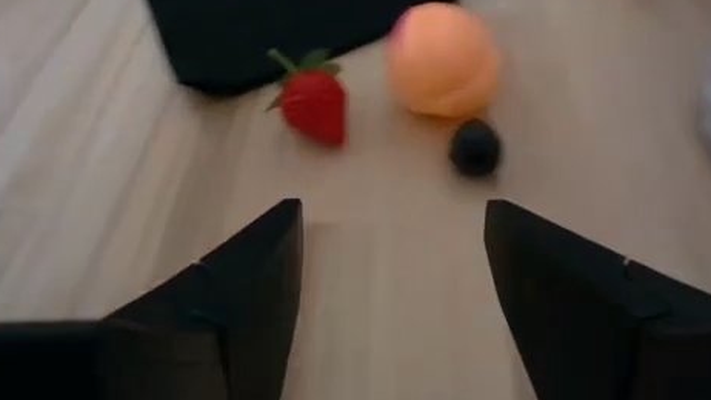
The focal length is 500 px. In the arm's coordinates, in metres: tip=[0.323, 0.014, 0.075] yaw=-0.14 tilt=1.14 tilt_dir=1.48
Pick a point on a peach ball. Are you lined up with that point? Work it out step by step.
Peach ball: pixel (443, 57)
Spot straight below the gripper: (409, 371)
Offset right in the picture ≈ 0.024 m
Offset up in the picture ≈ 0.108 m
Picture right, in the arm's axes = (cos(yaw), sin(yaw)) = (cos(-0.14), sin(-0.14)) = (0.990, -0.140)
Picture up, in the arm's axes = (-sin(yaw), cos(yaw)) = (0.140, 0.990)
Move = offset right · picture right + offset up · picture up = 0.024 · (0.990, -0.140) + 0.108 · (0.140, 0.990) = (0.039, 0.104) m
New position = tip + move = (0.323, 0.014) + (0.039, 0.104) = (0.362, 0.118) m
Length of the move = √(0.039² + 0.104²) = 0.111 m
Lined up (within 0.02 m)? 0.111 ≥ 0.02, so no
